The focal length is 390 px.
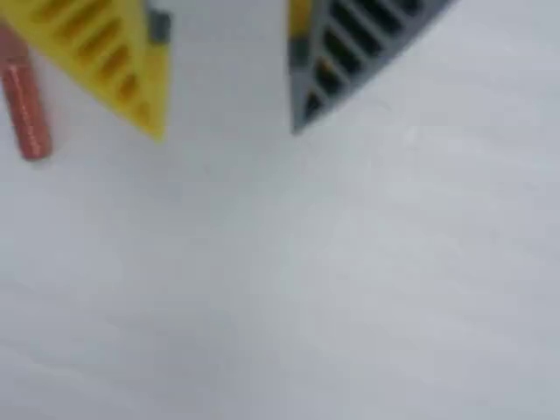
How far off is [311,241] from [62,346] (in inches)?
5.51

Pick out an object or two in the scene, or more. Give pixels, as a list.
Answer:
- bolt (22,106)

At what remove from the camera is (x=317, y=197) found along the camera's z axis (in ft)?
0.66

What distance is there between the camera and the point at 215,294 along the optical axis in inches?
8.01

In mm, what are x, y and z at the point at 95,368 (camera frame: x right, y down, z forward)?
(-94, 82, 204)

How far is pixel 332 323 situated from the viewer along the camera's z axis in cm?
20.3

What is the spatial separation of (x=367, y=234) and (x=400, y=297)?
0.04 m

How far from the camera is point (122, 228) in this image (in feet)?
0.67

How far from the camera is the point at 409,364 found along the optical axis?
0.657ft

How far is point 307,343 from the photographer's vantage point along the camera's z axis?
204 mm

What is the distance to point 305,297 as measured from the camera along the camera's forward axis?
0.20 meters

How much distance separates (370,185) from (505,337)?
0.10 metres

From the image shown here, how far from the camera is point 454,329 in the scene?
201mm

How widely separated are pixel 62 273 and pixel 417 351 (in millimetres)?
186

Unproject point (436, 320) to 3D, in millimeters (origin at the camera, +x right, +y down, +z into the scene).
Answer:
(79, 56, 201)
